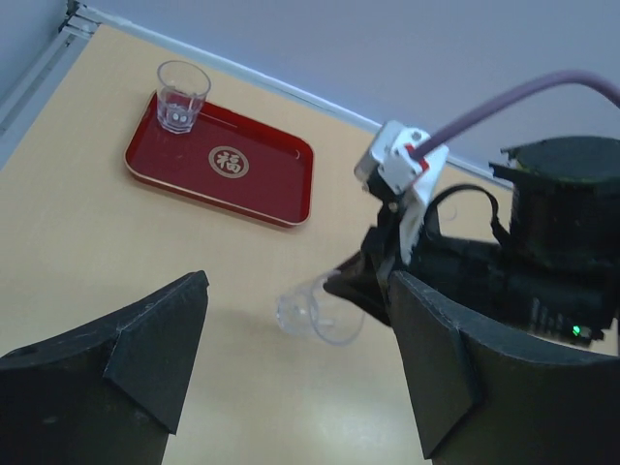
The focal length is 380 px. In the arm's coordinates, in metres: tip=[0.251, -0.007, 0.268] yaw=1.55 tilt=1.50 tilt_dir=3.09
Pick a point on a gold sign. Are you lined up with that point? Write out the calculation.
Gold sign: pixel (230, 162)
Spot straight below the gripper: (186, 405)
Error right in the picture ≈ 0.002 m
Error up in the picture ≈ 0.310 m
Picture right, in the arm's axes = (cos(yaw), sin(yaw)) = (cos(1.55), sin(1.55)) = (0.021, 1.000)
Picture up, in the arm's axes = (-sin(yaw), cos(yaw)) = (-1.000, 0.021)
Move = error right × picture right + error up × picture up = 0.002 × (0.021, 1.000) + 0.310 × (-1.000, 0.021) = (-0.310, 0.009) m
New position = tip + move = (0.251, -0.007) + (-0.310, 0.009) = (-0.059, 0.002) m
Distance to move = √((-0.310)² + 0.009²) = 0.310 m
Lined up (within 0.02 m)? 0.310 ≥ 0.02, so no
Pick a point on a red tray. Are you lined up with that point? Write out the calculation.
Red tray: pixel (281, 184)
Spot straight below the gripper: (186, 405)
Error right in the picture ≈ 0.078 m
Error up in the picture ≈ 0.299 m
Picture right, in the arm's axes = (cos(yaw), sin(yaw)) = (cos(1.55), sin(1.55)) = (0.021, 1.000)
Picture up, in the arm's axes = (-sin(yaw), cos(yaw)) = (-1.000, 0.021)
Move = error right × picture right + error up × picture up = 0.078 × (0.021, 1.000) + 0.299 × (-1.000, 0.021) = (-0.297, 0.084) m
New position = tip + move = (0.251, -0.007) + (-0.297, 0.084) = (-0.046, 0.077) m
Distance to move = √((-0.297)² + 0.084²) = 0.309 m
Lined up (within 0.02 m)? 0.309 ≥ 0.02, so no
